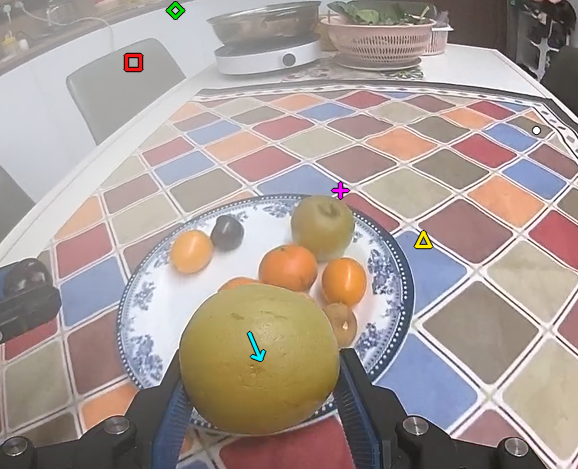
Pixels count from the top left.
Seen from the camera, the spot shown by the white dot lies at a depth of 0.43 m.
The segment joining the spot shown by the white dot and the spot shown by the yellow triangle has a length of 0.34 m.
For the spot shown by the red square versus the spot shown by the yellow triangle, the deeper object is the spot shown by the red square.
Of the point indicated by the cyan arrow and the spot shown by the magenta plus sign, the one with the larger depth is the spot shown by the magenta plus sign.
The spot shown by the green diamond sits 1.49 m from the camera.
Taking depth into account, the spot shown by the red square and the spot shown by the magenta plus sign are 0.80 m apart.
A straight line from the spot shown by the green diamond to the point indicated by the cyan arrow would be 1.92 m long.
